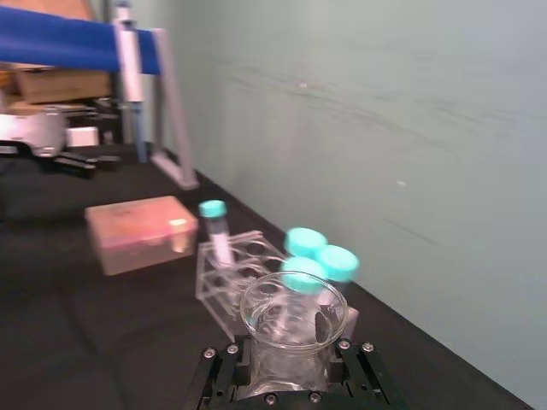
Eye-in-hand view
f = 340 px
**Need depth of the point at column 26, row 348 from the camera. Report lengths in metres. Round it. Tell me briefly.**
0.30 metres, roughly.

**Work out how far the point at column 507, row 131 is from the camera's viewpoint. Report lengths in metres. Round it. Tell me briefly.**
Approximately 0.51 metres.

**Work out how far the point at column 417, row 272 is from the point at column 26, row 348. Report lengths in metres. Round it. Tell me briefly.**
Estimated: 0.64 metres.

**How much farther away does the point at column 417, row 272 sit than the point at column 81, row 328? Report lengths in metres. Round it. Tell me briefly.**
by 0.35 metres

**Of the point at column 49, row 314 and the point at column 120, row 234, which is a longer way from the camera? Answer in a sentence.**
The farther one is the point at column 120, row 234.

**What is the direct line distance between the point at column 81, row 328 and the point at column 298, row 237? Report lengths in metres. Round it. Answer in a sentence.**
That's roughly 0.23 metres.

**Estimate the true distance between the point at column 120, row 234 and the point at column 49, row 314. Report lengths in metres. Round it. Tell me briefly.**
Around 0.11 metres.

